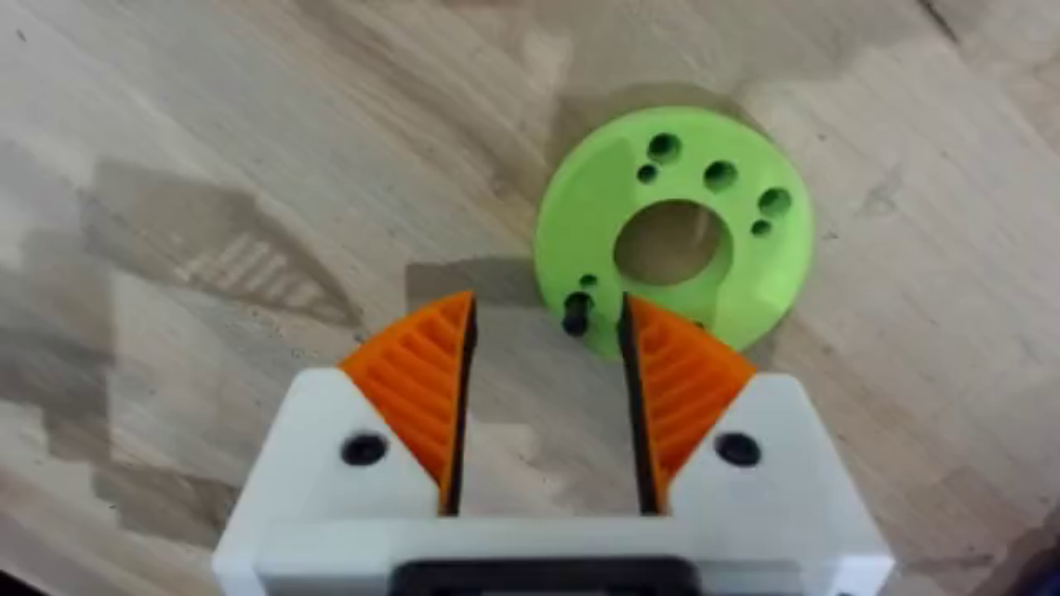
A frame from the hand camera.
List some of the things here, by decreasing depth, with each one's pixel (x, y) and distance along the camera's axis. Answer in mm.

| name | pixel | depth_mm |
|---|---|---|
| black peg | [578, 303] | 195 |
| green ring with holes | [759, 267] | 194 |

